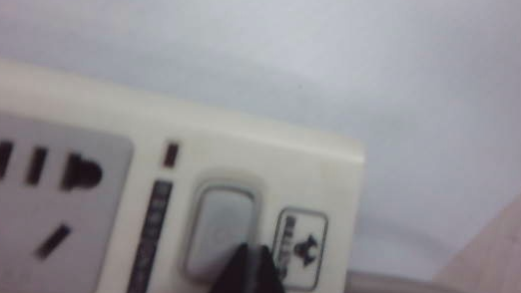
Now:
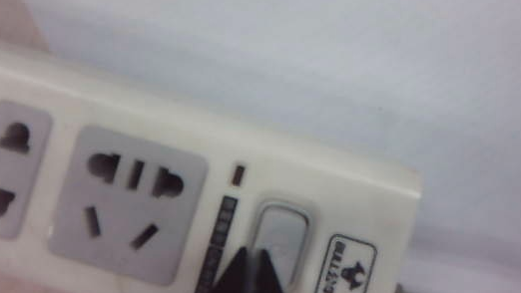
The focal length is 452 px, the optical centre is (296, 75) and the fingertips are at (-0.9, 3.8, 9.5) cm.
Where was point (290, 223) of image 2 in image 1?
[235, 204]
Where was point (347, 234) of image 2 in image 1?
[297, 207]
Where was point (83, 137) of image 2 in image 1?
out of view
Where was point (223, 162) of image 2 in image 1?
[151, 142]
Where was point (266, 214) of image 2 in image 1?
[207, 197]
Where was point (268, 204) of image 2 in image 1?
[209, 185]
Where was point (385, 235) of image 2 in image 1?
[335, 203]
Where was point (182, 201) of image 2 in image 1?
[101, 193]
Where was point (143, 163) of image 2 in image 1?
[45, 151]
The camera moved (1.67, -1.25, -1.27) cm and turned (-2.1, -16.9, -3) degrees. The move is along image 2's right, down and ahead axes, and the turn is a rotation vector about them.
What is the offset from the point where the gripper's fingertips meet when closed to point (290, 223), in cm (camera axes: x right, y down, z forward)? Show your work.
Match in image 1: (235, 204)
Lens distortion: small
With the camera's turn undone = (235, 204) rotated by (2.1, 16.9, 3) degrees = (363, 187)
Disparity in x = 363 - 290 = 73 px
Pixels from centre = 363 - 296 = 67 px
Depth = (focal length × move right - pixels from centre × move ahead) / disparity = (452 × 1.67 - 67 × (-1.27)) / 73 = (754.84 - (-85.09)) / 73 = 839.93 / 73 = 11.5 cm
Right of the camera = (x - centre x) × depth / focal length = (290 - 296) × 11.5 / 452 = -0.2 cm
Down from the camera = (y - centre y) × depth / focal length = (223 - 75) × 11.5 / 452 = 3.8 cm
Offset = (right, down, depth) - fingertips = (-0.2, 3.8, 11.5) - (-0.9, 3.8, 9.5) = (0.7, 0.0, 2.0) cm
If I closed now, would that point be between the fingertips? no
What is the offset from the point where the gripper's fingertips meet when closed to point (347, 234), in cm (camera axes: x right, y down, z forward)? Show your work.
Match in image 1: (297, 207)
Lens distortion: small
With the camera's turn undone = (297, 207) rotated by (2.1, 16.9, 3) degrees = (427, 198)
Disparity in x = 427 - 347 = 80 px
Pixels from centre = 427 - 296 = 131 px
Depth = (focal length × move right - pixels from centre × move ahead) / disparity = (452 × 1.67 - 131 × (-1.27)) / 80 = (754.84 - (-166.37)) / 80 = 921.21 / 80 = 11.5 cm
Right of the camera = (x - centre x) × depth / focal length = (347 - 296) × 11.5 / 452 = 1.3 cm
Down from the camera = (y - centre y) × depth / focal length = (234 - 75) × 11.5 / 452 = 4.0 cm
Offset = (right, down, depth) - fingertips = (1.3, 4.0, 11.5) - (-0.9, 3.8, 9.5) = (2.2, 0.2, 2.0) cm
If I closed now, would that point be between the fingertips? no
